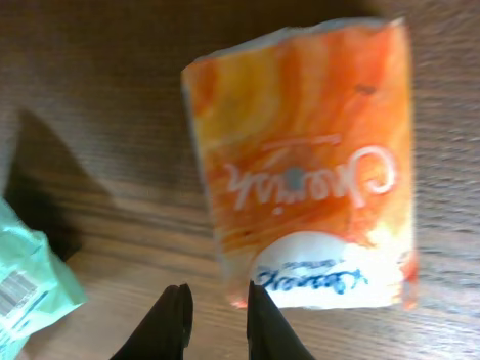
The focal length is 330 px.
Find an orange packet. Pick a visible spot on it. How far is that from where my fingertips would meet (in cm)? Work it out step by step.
Where the fingertips would meet: at (209, 304), depth ≈ 9.5 cm
Orange packet: at (305, 163), depth ≈ 9.9 cm
Forward = object depth - fingertip depth = 9.9 - 9.5 = 0.4 cm
Right of the fingertips ≈ 2.9 cm
Down from the fingertips ≈ -4.1 cm
Straight-line distance = √(forward² + right² + down²) = √(0.4² + 2.9² + (-4.1)²) = 5.0 cm
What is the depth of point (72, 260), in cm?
15.6
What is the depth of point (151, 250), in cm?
13.9
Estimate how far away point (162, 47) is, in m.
0.112
